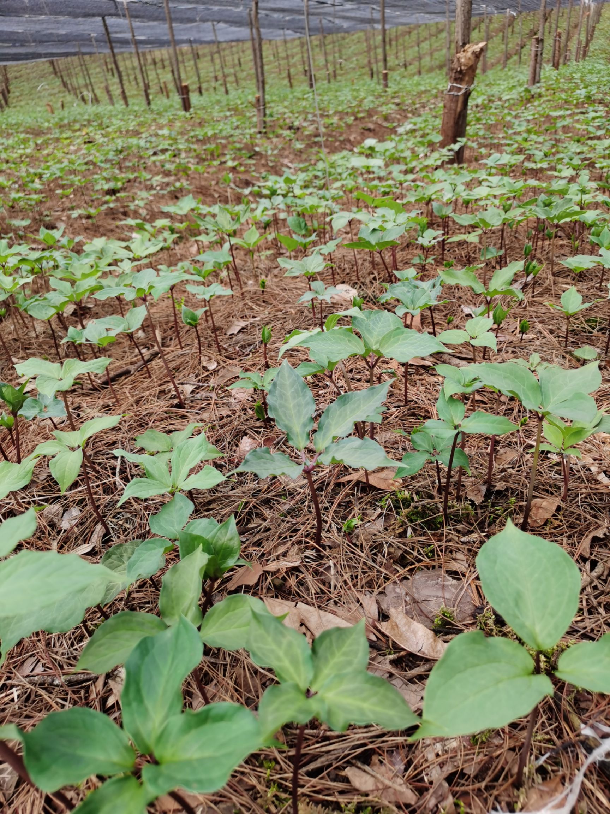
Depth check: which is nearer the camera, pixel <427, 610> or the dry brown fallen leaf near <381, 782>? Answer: The dry brown fallen leaf near <381, 782> is in front.
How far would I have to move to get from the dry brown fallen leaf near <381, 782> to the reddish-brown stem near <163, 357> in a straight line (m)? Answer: Close to 0.549 meters.
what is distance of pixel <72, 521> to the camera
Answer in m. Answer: Pixel <72, 521> sits about 0.552 meters away.
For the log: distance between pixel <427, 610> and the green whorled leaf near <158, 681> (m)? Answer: Estimated: 0.219 meters.
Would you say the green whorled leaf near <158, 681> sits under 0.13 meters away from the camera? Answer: no
